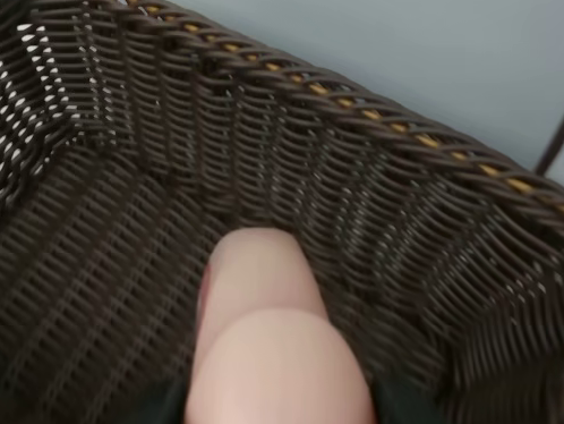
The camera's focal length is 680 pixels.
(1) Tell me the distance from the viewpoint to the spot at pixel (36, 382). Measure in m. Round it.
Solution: I'd estimate 0.35m.
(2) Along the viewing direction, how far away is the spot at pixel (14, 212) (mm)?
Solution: Its depth is about 400mm.
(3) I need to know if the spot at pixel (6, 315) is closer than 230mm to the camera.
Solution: no
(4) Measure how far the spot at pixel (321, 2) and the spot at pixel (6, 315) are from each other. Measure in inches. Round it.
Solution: I'd say 9in.
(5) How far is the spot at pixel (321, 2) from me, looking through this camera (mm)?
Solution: The spot at pixel (321, 2) sits about 348mm away.
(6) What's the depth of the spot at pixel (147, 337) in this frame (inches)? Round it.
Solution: The camera is 14in from the spot at pixel (147, 337).
